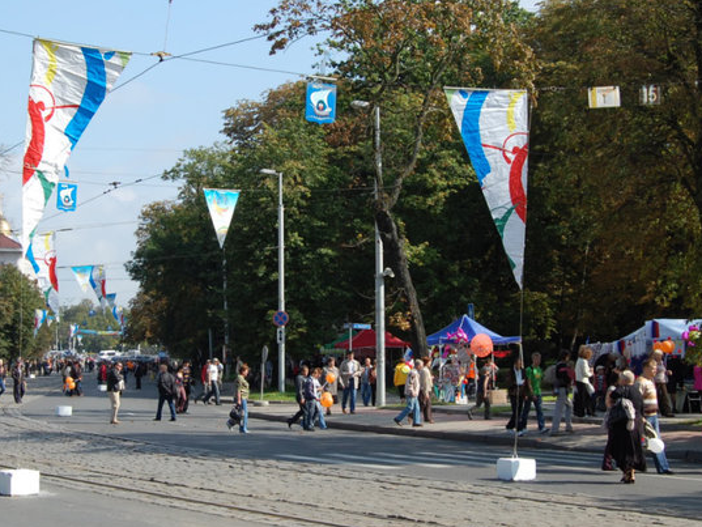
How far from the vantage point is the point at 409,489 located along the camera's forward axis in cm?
1442

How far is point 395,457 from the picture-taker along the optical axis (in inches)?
766

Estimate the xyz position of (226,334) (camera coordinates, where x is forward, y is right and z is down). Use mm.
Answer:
(54131, -6401, 3633)

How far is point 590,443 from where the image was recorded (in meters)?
22.1

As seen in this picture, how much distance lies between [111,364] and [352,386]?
734 centimetres

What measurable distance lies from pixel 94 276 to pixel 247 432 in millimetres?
32762

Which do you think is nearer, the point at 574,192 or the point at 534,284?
the point at 574,192

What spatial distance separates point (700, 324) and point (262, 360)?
84.2ft

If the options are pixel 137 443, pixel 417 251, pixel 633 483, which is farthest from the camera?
pixel 417 251

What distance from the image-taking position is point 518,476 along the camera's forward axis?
50.9 ft

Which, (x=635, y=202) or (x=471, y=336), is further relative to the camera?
(x=471, y=336)

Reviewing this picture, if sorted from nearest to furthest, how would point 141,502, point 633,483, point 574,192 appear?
1. point 141,502
2. point 633,483
3. point 574,192

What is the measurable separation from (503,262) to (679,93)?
26.9 m

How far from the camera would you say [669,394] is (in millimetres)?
29485

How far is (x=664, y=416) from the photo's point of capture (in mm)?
27276

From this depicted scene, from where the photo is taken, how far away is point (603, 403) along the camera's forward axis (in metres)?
29.2

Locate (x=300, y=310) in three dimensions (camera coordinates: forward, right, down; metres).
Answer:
(49.19, -2.39, 2.19)

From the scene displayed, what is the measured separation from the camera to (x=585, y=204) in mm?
26734

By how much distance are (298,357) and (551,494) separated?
133 ft

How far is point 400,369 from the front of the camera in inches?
1303

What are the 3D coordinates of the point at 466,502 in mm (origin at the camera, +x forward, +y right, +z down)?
(13073, 1396, 2915)

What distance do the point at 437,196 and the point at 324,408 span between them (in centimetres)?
1549

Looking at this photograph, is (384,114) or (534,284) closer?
(384,114)
